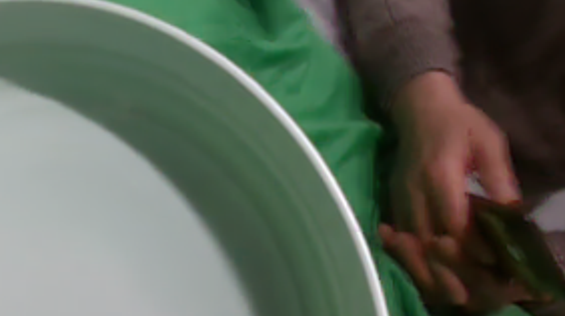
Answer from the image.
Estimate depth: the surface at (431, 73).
0.752 m.
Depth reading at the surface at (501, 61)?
1.025 m.
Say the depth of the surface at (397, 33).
0.779 m.
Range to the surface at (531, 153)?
1.033 m.
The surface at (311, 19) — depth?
0.767 m.
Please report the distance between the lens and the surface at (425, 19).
0.785 m.
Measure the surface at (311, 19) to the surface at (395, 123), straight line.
0.113 m.
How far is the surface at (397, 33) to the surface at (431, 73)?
0.052 m.
